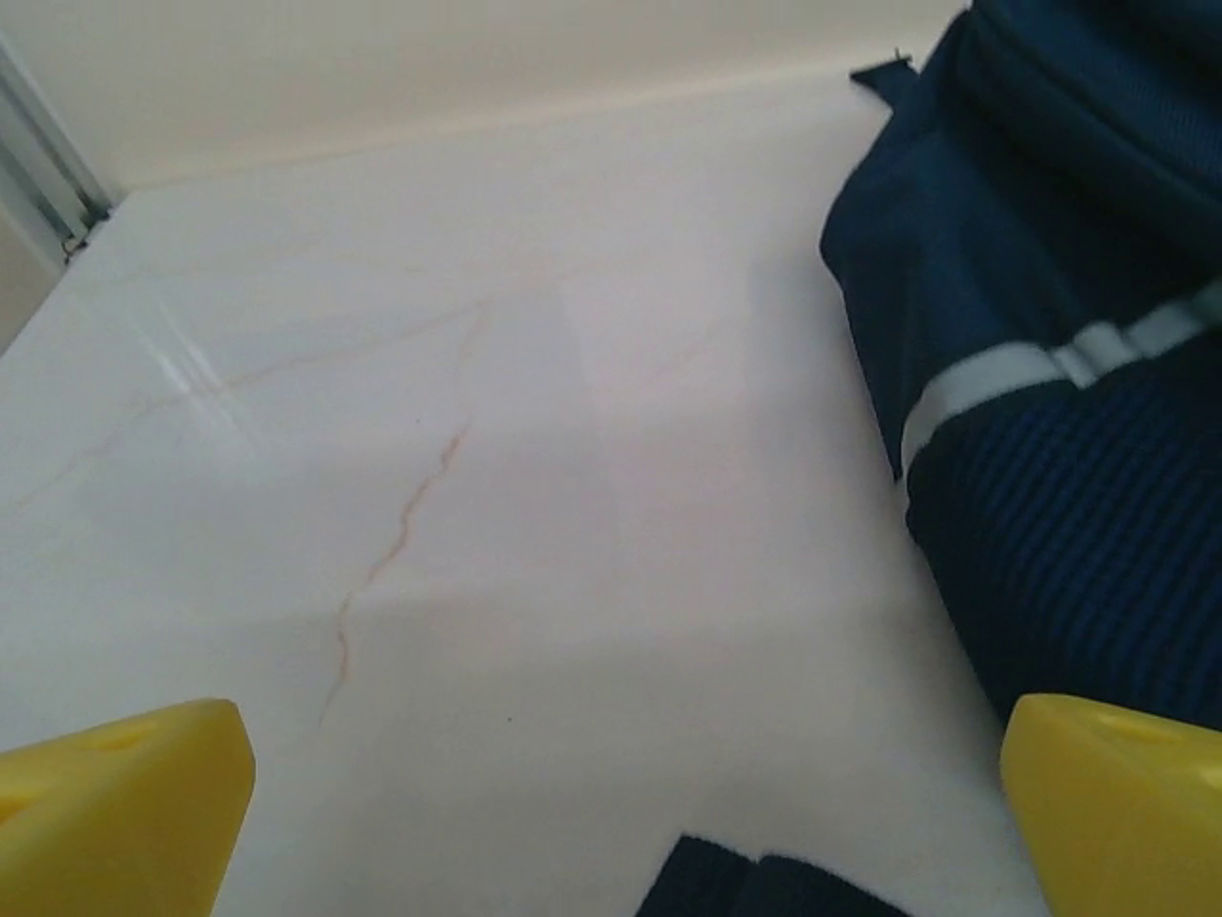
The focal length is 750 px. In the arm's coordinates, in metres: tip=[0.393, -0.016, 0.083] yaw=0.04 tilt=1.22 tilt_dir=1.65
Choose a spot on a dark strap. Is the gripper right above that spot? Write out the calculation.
Dark strap: at (888, 81)
Going straight down, the gripper lands at: (671, 889)
Offset right in the picture ≈ 0.122 m
Offset up in the picture ≈ 0.332 m
Picture right, in the arm's axes = (cos(yaw), sin(yaw)) = (cos(0.04), sin(0.04)) = (0.999, 0.040)
Picture up, in the arm's axes = (-sin(yaw), cos(yaw)) = (-0.040, 0.999)
Move = offset right × picture right + offset up × picture up = 0.122 × (0.999, 0.040) + 0.332 × (-0.040, 0.999) = (0.109, 0.337) m
Target = tip + move = (0.393, -0.016) + (0.109, 0.337) = (0.502, 0.321) m
Length of the move = √(0.109² + 0.337²) = 0.354 m
Lined up (within 0.02 m)? 0.354 ≥ 0.02, so no
